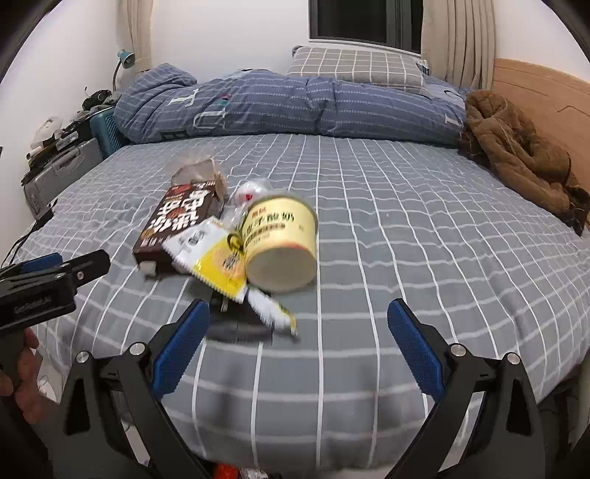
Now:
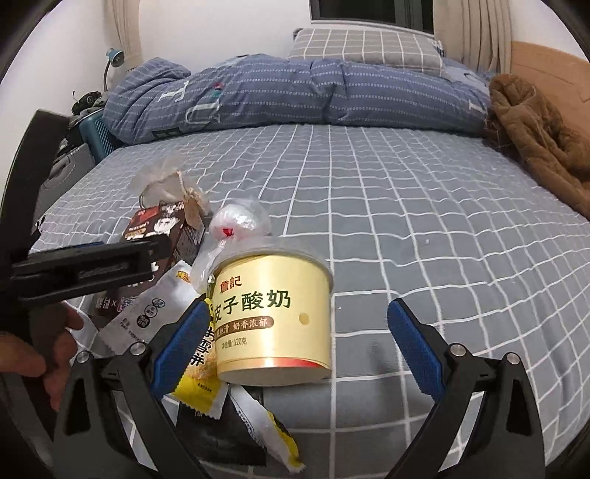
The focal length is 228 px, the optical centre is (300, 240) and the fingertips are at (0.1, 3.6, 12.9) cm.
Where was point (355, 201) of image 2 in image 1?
[336, 190]
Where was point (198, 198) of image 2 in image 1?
[222, 179]
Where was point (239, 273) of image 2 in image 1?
[265, 206]
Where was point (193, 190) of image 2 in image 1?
[220, 173]
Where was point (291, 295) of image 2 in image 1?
[294, 215]
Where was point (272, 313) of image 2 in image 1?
[284, 222]
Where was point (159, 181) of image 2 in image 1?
[194, 164]
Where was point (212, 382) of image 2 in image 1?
[239, 279]
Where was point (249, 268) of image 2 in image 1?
[270, 203]
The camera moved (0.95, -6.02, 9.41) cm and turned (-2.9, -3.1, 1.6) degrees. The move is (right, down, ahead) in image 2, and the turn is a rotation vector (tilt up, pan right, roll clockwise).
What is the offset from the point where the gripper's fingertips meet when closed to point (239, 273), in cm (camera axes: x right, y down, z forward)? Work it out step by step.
Same point in image 1: (265, 206)
Lens distortion: small
With the camera's turn undone = (265, 206) rotated by (2.9, 3.1, -1.6) degrees = (276, 195)
Parallax in y = 195 - 273 = -78 px
Pixels from centre = 195 - 240 = -45 px
Depth = (focal length × move down - pixels from centre × move ahead) / parallax = (228 × (-6.02) - (-45) × 9.41) / (-78) = (-1372.56 - (-423.45)) / (-78) = -949.11 / (-78) = 12.2 cm
Right of the camera = (x - centre x) × depth / focal length = (239 - 300) × 12.2 / 228 = -3.3 cm
Down from the camera = (y - centre y) × depth / focal length = (273 - 240) × 12.2 / 228 = 1.8 cm
From the fingertips = (right, down, depth) - fingertips = (-3.3, 1.8, 12.2) - (0.1, 3.6, 12.9) = (-3.4, -1.8, -0.7) cm
Between the fingers? no
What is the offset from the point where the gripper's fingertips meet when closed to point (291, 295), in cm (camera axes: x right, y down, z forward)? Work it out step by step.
Same point in image 1: (294, 215)
Lens distortion: small
With the camera's turn undone = (294, 215) rotated by (2.9, 3.1, -1.6) degrees = (305, 203)
Parallax in y = 203 - 295 = -92 px
Pixels from centre = 203 - 240 = -37 px
Depth = (focal length × move down - pixels from centre × move ahead) / parallax = (228 × (-6.02) - (-37) × 9.41) / (-92) = (-1372.56 - (-348.17)) / (-92) = -1024.39 / (-92) = 11.1 cm
Right of the camera = (x - centre x) × depth / focal length = (291 - 300) × 11.1 / 228 = -0.4 cm
Down from the camera = (y - centre y) × depth / focal length = (295 - 240) × 11.1 / 228 = 2.7 cm
From the fingertips = (right, down, depth) - fingertips = (-0.4, 2.7, 11.1) - (0.1, 3.6, 12.9) = (-0.5, -0.9, -1.8) cm
Between the fingers? maybe
